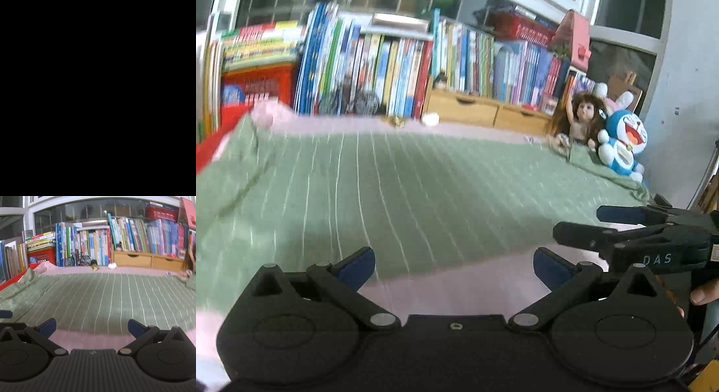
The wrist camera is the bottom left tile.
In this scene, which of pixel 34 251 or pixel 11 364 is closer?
pixel 11 364

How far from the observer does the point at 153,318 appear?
24.6 centimetres

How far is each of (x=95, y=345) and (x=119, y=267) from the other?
50.4cm

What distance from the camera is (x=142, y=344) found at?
62 millimetres

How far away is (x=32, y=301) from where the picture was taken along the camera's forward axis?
0.329 metres

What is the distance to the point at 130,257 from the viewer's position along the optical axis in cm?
60.8

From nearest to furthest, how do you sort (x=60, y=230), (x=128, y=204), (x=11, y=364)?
(x=11, y=364) < (x=60, y=230) < (x=128, y=204)

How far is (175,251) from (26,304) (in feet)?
2.761

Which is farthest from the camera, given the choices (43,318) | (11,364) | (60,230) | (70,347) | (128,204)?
(128,204)

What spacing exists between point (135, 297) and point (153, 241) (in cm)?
43.6

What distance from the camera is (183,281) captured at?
0.412m

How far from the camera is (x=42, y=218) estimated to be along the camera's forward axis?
77.7 cm

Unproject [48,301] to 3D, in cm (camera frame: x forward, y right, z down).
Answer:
(33.2, -15.7, 2.3)

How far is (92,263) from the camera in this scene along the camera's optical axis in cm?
69.0

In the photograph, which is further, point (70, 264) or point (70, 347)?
point (70, 264)

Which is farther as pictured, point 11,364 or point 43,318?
point 43,318

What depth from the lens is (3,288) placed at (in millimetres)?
363

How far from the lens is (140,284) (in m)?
0.409

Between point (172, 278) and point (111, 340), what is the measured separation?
0.458m

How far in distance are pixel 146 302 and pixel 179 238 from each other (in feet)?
1.877

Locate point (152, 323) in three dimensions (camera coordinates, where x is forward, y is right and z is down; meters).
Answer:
(0.235, 0.129, 0.069)

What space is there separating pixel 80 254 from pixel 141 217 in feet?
1.546

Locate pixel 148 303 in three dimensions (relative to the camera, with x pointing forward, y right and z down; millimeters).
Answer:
(301, 147, 29)
